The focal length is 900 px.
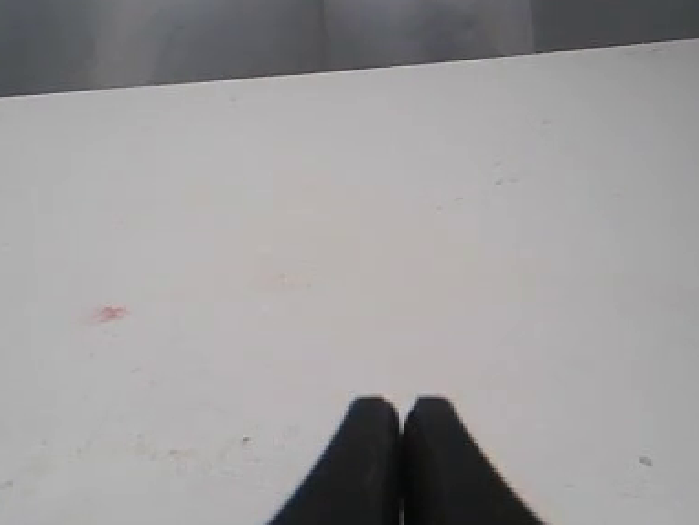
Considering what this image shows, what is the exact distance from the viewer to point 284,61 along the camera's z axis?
0.876 m

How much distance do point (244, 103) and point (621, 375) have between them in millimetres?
386

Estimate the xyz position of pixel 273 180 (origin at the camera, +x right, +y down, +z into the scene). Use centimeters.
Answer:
(-4.8, -5.2, 56.8)

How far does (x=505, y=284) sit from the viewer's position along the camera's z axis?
0.449 metres

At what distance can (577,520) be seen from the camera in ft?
1.068

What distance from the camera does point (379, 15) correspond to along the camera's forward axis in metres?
0.834

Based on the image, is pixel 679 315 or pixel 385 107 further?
pixel 385 107

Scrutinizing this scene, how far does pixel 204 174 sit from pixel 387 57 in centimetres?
32.7

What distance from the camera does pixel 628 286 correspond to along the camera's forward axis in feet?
1.431

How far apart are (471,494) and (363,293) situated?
36.8 cm

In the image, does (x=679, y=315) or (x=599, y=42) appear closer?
(x=679, y=315)

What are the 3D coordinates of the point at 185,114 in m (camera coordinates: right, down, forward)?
(-0.120, -0.109, 0.669)

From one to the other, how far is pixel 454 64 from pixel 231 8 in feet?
0.874

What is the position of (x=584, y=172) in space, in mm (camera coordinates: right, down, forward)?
(140, -53, 531)

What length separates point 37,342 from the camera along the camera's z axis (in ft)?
1.488

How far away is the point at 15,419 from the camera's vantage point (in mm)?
407

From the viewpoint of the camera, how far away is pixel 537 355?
0.402 m

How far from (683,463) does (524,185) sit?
0.733ft

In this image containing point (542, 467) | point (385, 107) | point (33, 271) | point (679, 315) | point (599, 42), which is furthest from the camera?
point (599, 42)

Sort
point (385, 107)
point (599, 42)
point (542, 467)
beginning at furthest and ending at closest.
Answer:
point (599, 42), point (385, 107), point (542, 467)

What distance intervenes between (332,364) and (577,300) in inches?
4.83

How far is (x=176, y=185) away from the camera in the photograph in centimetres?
57.5

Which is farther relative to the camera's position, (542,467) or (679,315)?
(679,315)
